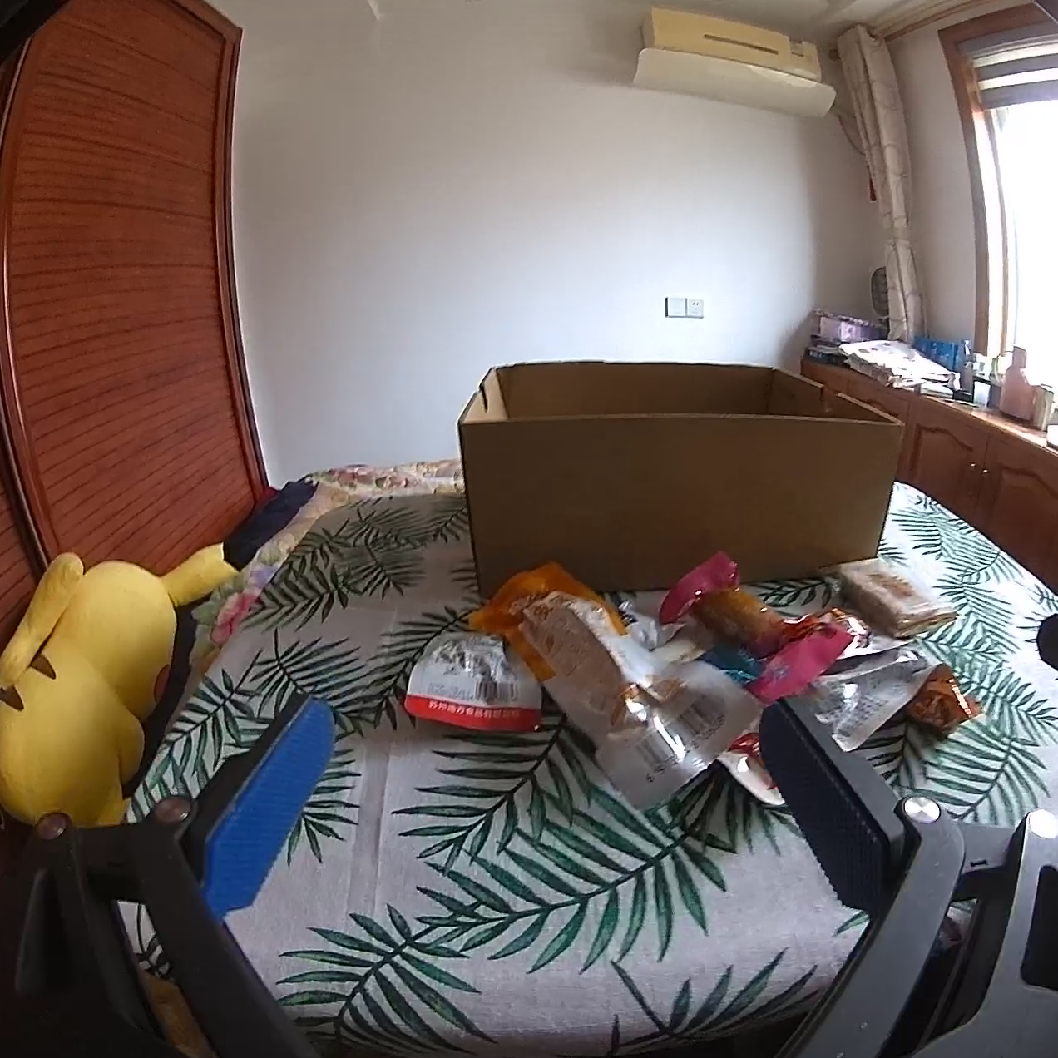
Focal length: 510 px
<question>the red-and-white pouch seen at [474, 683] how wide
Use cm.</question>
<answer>6.6 centimetres</answer>
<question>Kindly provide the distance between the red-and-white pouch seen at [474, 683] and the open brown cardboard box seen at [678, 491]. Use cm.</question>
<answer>16.6 centimetres</answer>
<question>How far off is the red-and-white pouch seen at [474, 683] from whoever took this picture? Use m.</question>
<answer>0.246 metres</answer>
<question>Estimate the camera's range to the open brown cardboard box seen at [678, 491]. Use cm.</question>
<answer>30.7 centimetres</answer>
